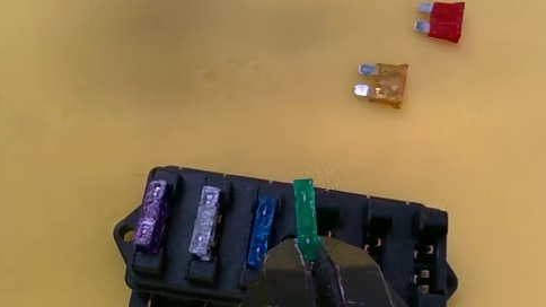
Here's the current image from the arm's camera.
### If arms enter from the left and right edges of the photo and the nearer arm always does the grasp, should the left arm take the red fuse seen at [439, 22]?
no

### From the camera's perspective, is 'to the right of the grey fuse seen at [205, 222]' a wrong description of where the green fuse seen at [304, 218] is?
no

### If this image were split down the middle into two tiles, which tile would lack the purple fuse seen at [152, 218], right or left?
right

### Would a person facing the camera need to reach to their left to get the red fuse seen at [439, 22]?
yes

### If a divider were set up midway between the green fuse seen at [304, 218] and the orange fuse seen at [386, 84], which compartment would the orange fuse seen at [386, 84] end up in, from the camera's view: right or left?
right

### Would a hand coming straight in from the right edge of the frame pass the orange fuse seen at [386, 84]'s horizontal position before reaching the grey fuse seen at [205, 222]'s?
yes

